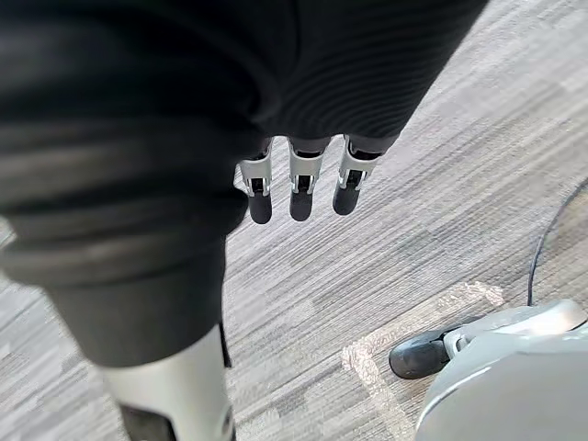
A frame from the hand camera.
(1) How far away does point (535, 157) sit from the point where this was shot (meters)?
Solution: about 0.518 m
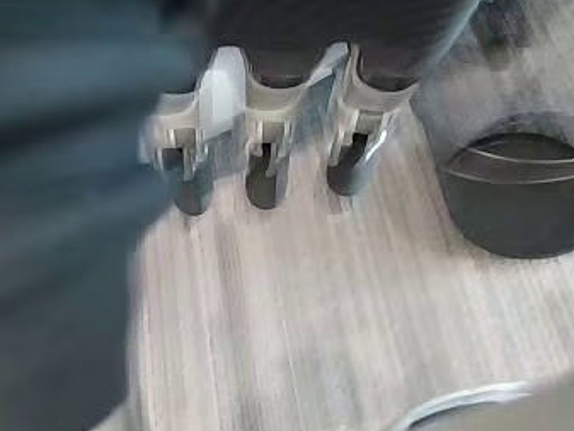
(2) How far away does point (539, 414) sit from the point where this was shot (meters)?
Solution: about 0.150 m
